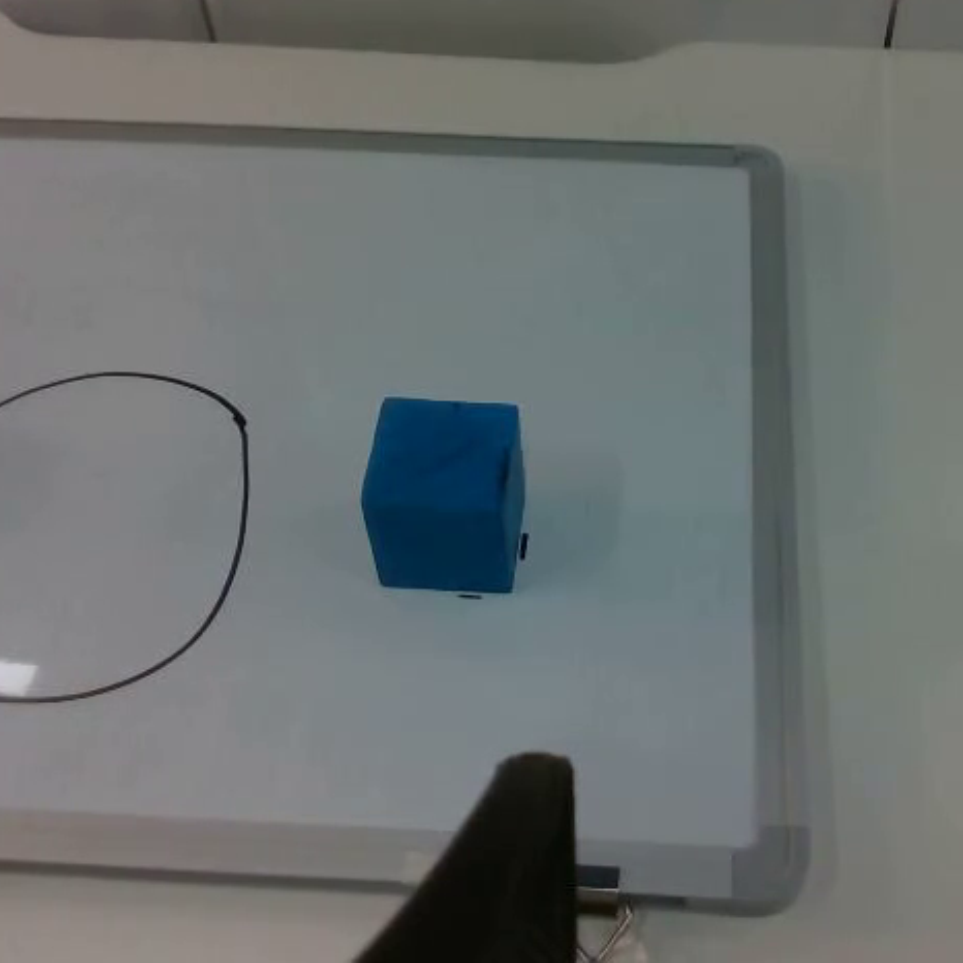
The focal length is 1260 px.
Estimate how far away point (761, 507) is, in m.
0.491
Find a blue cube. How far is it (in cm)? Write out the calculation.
Position in the image: (449, 492)
Edges: (440, 590), (450, 402)
Size in pixels = √((450 - 440)² + (590 - 402)²) = 188 px
True size ≈ 6.9 cm
Distance from the camera = focal length × true size / size in pixels = 1260 × 6.9 / 188 = 46.2 cm
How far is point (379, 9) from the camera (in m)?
0.725
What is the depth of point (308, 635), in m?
0.450
